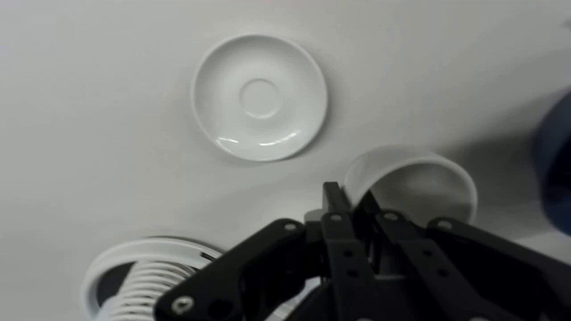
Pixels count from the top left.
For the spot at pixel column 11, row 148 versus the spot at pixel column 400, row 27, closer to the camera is the spot at pixel column 400, row 27.
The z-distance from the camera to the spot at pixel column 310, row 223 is 13 cm.
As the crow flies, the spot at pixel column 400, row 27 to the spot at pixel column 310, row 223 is 22 cm.
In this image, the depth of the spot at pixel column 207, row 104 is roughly 31 cm.
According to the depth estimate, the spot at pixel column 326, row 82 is 30 cm from the camera.
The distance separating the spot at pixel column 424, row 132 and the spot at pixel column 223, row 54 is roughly 20 cm.
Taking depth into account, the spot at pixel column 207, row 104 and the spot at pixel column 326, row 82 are 11 cm apart.
